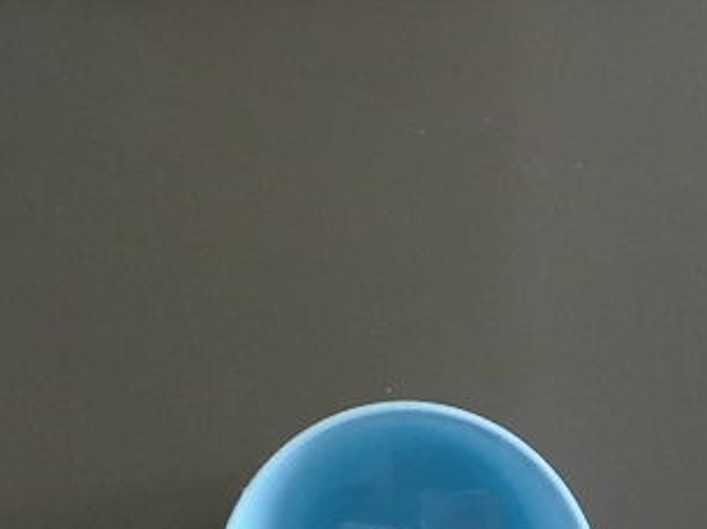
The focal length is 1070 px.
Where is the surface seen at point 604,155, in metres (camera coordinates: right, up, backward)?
(0.072, 0.031, -0.306)

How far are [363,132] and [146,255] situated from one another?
7.3 cm

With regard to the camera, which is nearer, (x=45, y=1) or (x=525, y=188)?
(x=525, y=188)

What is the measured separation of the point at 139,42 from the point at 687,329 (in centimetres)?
18.1

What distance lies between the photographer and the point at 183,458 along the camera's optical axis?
0.998 ft

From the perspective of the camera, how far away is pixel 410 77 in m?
0.314

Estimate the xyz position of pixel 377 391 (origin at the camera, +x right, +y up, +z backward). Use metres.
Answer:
(0.007, -0.035, -0.302)

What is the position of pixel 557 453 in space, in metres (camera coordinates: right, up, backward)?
(0.056, -0.051, -0.296)

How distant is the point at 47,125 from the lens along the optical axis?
321 millimetres

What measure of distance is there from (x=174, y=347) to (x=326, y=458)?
0.286 ft

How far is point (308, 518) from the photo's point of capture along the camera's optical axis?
0.261 m

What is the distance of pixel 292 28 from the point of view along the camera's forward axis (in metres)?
0.319

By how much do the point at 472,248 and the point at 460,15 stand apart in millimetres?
71

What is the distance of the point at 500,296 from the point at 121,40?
0.453ft

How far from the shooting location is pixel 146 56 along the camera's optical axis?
322 mm

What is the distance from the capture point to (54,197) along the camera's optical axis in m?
0.318

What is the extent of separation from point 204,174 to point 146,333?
1.93 inches

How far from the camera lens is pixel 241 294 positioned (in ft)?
1.014

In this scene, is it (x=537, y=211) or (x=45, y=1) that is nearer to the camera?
(x=537, y=211)

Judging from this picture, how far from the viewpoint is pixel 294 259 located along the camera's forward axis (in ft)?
1.014
